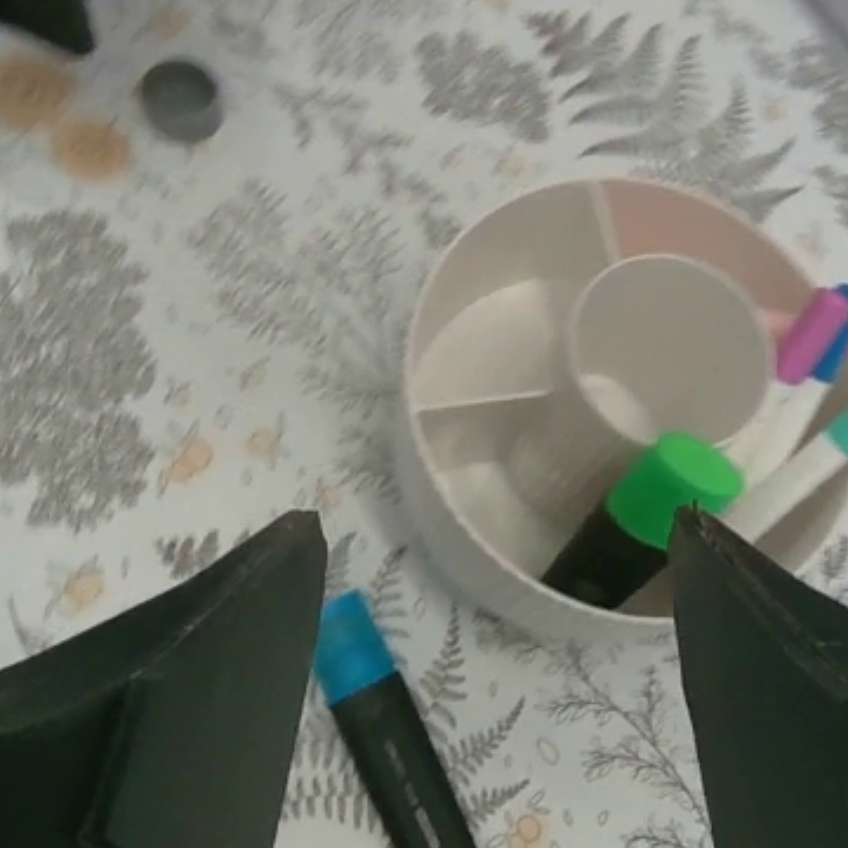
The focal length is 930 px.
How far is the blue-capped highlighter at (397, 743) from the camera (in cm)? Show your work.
True size ≈ 2.5 cm
Edge pixels: (355, 762), (424, 732)
Apparent size = √((424 − 355)² + (762 − 732)²) = 75 px
Distance from the camera = focal length × true size / apparent size = 930 × 2.5 / 75 = 31.0 cm
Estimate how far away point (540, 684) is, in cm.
34.4
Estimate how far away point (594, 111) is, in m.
0.438
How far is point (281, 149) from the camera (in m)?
0.400
